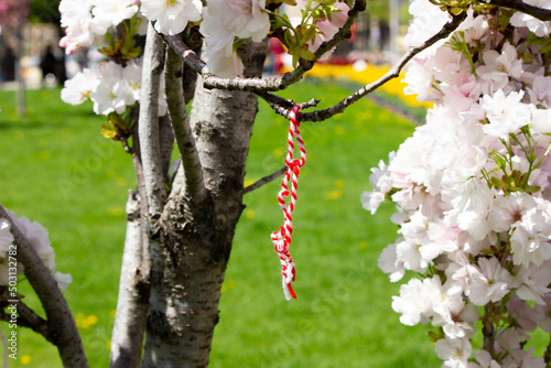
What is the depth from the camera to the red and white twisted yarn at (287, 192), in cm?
101.4
